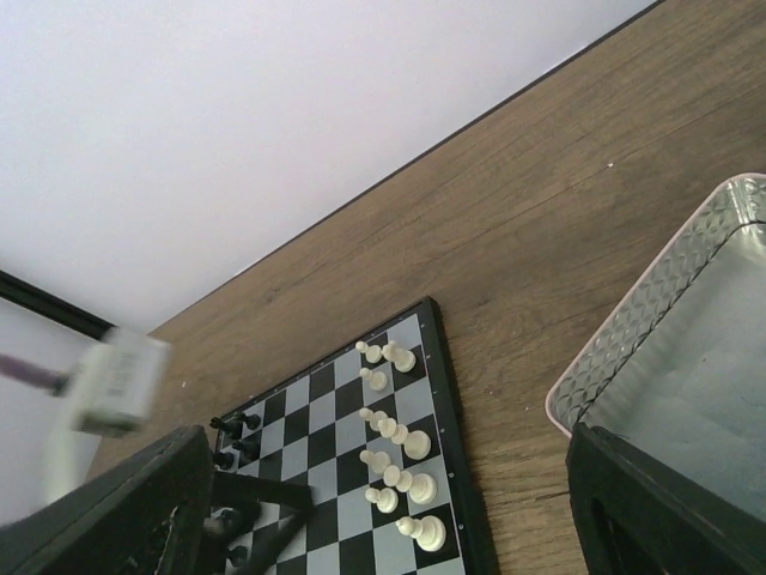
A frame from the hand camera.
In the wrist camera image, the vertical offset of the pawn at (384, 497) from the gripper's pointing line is 19.4 centimetres down.
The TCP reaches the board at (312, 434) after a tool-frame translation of 6.4 centimetres to the left, 21.8 centimetres down and 24.3 centimetres forward.
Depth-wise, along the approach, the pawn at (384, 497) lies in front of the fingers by 15.6 centimetres.
